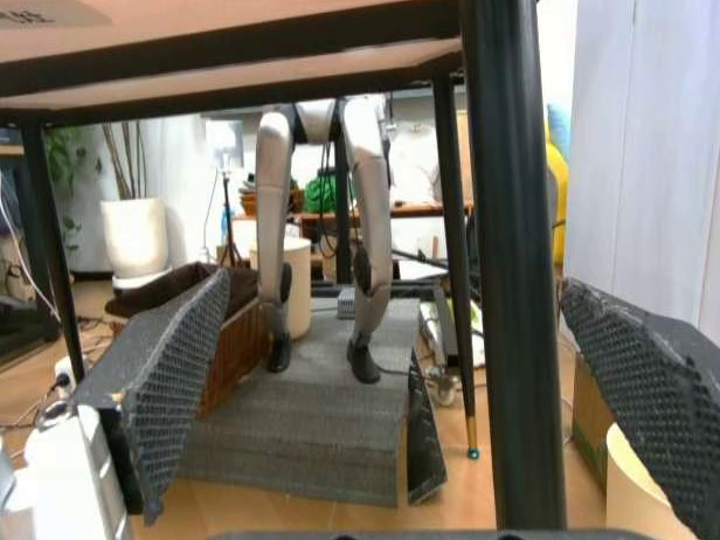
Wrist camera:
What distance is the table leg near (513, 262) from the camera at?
Its depth is about 0.253 m.
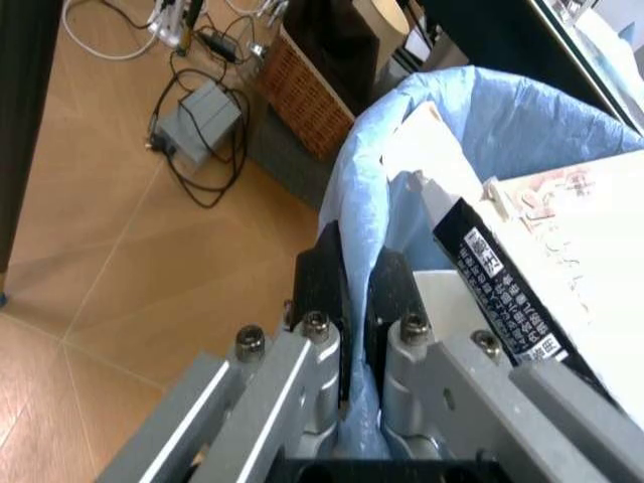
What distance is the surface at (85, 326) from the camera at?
Its depth is about 0.645 m.
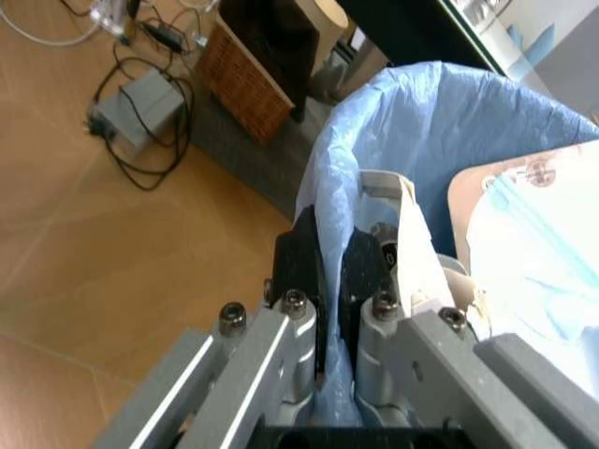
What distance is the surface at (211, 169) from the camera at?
Its depth is about 1.023 m.
